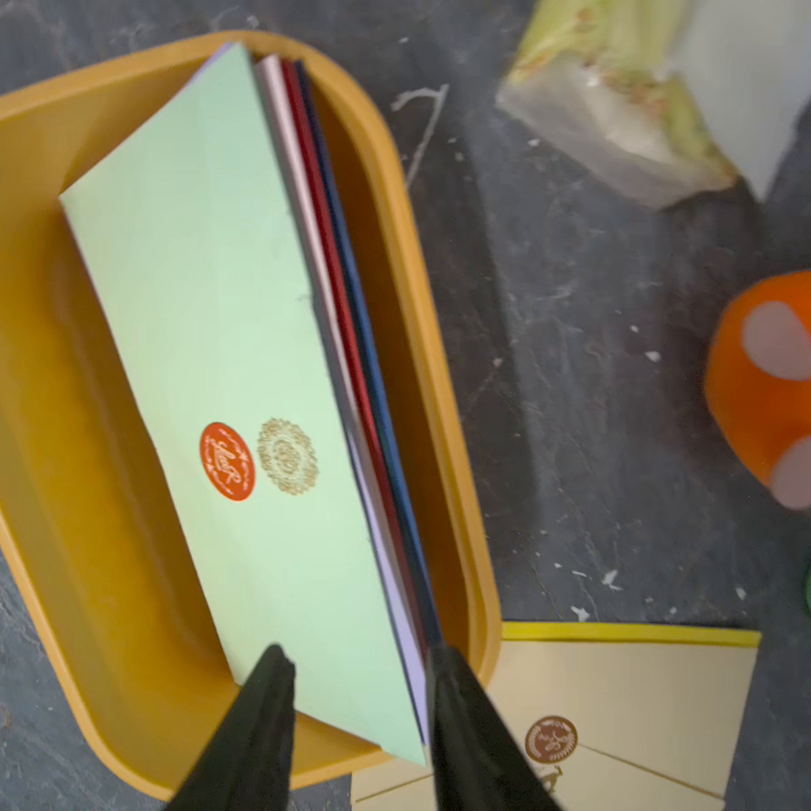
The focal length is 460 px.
From the wrist camera view, how far is the yellow envelope at (626, 635) from the fingertips?
220 millimeters
